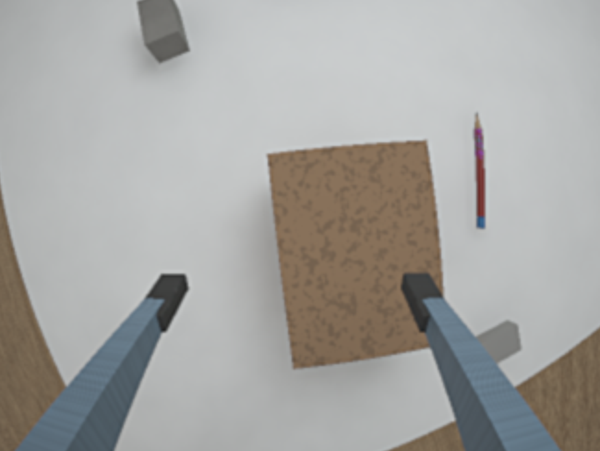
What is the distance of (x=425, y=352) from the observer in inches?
10.55

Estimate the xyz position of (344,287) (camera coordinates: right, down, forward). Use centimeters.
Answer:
(2.4, 3.4, 18.5)

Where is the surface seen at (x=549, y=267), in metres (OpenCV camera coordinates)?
(0.242, 0.038, 0.271)

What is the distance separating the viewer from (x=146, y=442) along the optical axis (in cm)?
26.3

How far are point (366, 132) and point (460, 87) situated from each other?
0.340 ft

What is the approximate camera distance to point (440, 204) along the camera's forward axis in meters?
0.270

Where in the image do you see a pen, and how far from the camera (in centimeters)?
[480, 174], 26.2 centimeters

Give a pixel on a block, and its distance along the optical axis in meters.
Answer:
[501, 341], 0.252 meters

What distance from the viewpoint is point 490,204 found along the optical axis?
0.270 m

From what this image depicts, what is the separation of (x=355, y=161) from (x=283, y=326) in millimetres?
148

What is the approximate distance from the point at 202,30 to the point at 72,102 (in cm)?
14.1

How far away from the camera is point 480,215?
26.2 cm

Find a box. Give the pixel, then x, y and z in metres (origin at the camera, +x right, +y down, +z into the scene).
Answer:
(353, 246), at (0.029, 0.011, 0.185)

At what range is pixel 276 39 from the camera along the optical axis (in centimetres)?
26.9

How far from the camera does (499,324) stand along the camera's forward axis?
0.269 m

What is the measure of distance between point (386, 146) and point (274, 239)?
12.0 centimetres

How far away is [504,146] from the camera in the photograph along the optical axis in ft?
0.890
